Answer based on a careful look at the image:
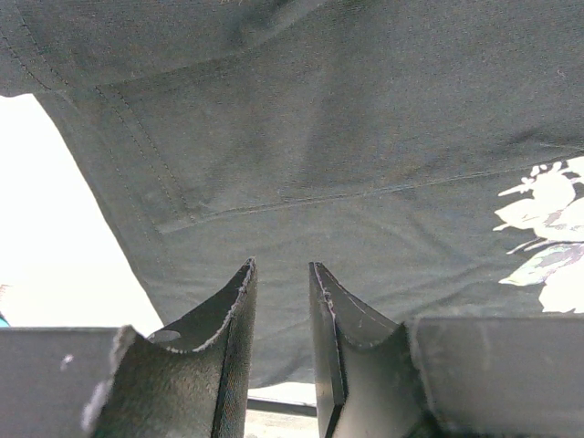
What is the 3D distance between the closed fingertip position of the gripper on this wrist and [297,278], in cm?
8.9

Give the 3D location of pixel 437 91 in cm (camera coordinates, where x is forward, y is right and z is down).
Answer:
(14.7, 6.0, -5.3)

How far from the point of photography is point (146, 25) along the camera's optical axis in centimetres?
11.2

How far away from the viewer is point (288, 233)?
0.684ft

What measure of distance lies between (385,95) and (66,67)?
118mm

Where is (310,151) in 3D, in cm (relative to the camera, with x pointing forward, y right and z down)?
(16.9, 0.8, -3.3)

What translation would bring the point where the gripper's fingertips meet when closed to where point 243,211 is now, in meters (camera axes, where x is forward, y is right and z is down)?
(0.048, -0.024, -0.024)

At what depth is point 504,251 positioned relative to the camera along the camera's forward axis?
0.207 meters

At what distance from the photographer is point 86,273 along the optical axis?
0.804ft

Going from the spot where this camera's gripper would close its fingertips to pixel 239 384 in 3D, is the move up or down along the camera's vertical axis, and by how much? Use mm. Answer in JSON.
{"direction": "down", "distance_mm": 24}

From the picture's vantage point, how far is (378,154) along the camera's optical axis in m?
0.169

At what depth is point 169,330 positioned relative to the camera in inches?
3.04

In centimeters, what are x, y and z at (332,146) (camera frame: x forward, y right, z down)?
(16.7, 1.8, -3.5)

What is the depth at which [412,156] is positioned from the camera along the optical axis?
16.8 centimetres

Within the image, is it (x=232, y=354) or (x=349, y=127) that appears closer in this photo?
(x=232, y=354)

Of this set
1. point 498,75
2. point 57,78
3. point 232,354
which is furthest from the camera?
point 498,75

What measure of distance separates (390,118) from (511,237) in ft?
0.350

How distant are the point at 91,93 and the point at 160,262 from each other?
11.4 cm

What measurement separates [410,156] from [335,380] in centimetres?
12.4

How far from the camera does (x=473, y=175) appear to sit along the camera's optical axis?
0.172 meters

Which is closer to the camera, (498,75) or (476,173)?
(498,75)

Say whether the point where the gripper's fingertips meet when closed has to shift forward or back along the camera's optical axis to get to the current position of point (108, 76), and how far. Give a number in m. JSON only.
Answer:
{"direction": "back", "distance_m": 0.027}

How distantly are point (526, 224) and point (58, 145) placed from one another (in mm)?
248

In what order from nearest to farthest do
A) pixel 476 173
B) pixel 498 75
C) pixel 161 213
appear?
1. pixel 498 75
2. pixel 476 173
3. pixel 161 213

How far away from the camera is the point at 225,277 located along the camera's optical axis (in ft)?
0.785
